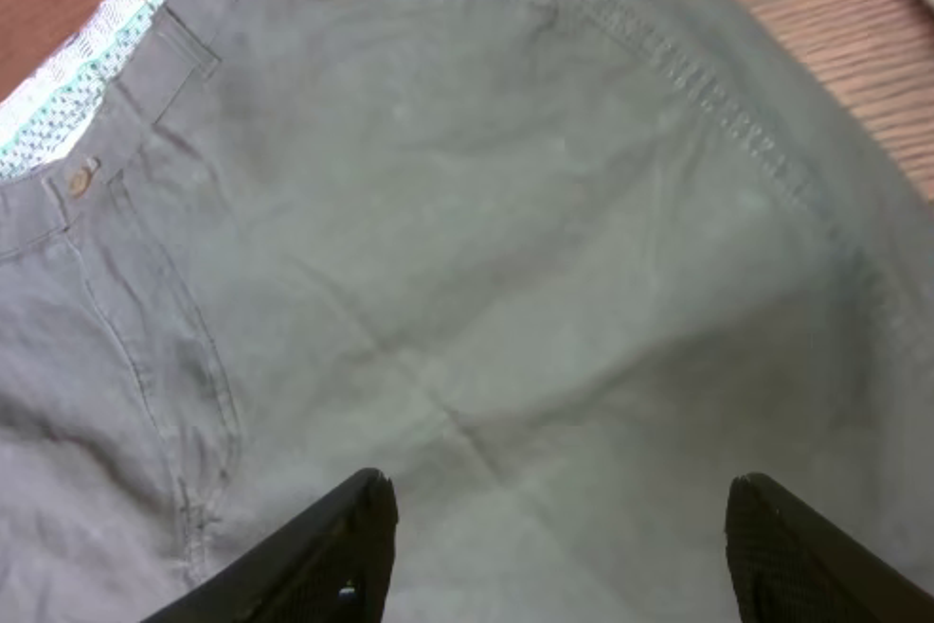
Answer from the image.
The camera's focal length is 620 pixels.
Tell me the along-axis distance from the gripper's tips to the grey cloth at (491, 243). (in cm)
16.1
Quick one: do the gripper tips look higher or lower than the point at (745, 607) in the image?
higher
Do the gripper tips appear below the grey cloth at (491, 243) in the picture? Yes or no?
yes
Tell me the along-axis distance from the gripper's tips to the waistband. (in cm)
24.8
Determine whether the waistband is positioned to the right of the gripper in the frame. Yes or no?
no
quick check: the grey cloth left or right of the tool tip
left
